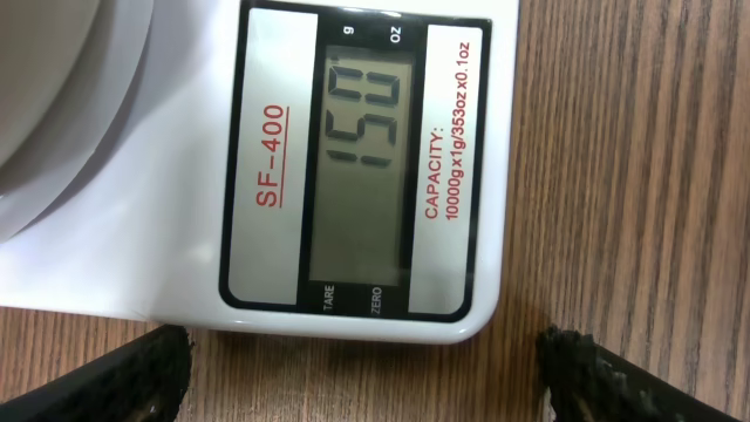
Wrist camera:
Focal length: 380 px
The off-center distance of the scale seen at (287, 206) from the gripper centerline is 18 mm left.
Before approaching the display, the arm must first move 2 mm left and 42 mm up.
The forward offset of the display from the gripper's fingertips along the gripper's pointing direction is 8 mm.
The approach depth from the fingertips to the scale is about 5 mm.
